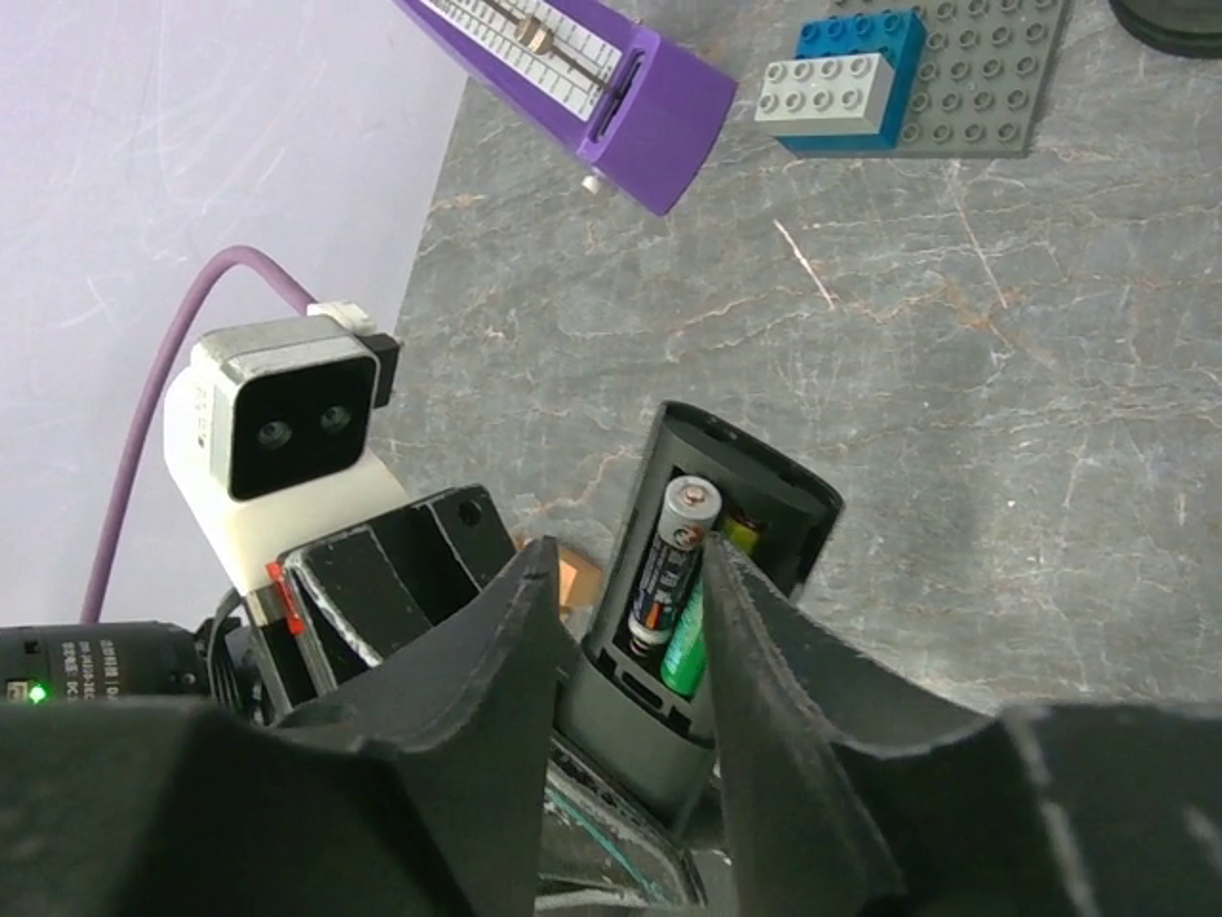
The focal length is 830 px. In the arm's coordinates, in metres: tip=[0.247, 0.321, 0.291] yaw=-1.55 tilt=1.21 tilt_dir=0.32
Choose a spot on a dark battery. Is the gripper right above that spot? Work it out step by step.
Dark battery: at (667, 564)
Going straight down, the gripper lands at: (671, 560)
Offset right in the picture ≈ -0.002 m
Offset up in the picture ≈ -0.001 m
Picture right, in the arm's axes = (cos(yaw), sin(yaw)) = (cos(-1.55), sin(-1.55)) = (0.021, -1.000)
Picture up, in the arm's axes = (-sin(yaw), cos(yaw)) = (1.000, 0.021)
Move = offset right · picture right + offset up · picture up = -0.002 · (0.021, -1.000) + (-0.001) · (1.000, 0.021) = (-0.001, 0.002) m
Goal = tip + move = (0.247, 0.321) + (-0.001, 0.002) = (0.246, 0.323) m
Distance to move = √((-0.001)² + 0.002²) = 0.002 m
Lined up (within 0.02 m)? 0.002 < 0.02, so yes
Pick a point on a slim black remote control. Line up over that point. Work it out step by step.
Slim black remote control: at (747, 493)
Going straight down, the gripper lands at: (671, 560)
Offset right in the picture ≈ 0.018 m
Offset up in the picture ≈ 0.011 m
Picture right, in the arm's axes = (cos(yaw), sin(yaw)) = (cos(-1.55), sin(-1.55)) = (0.021, -1.000)
Picture up, in the arm's axes = (-sin(yaw), cos(yaw)) = (1.000, 0.021)
Move = offset right · picture right + offset up · picture up = 0.018 · (0.021, -1.000) + 0.011 · (1.000, 0.021) = (0.011, -0.018) m
Goal = tip + move = (0.247, 0.321) + (0.011, -0.018) = (0.258, 0.303) m
Distance to move = √(0.011² + (-0.018)²) = 0.021 m
Lined up before the move (within 0.02 m)? 0.021 ≥ 0.02, so no
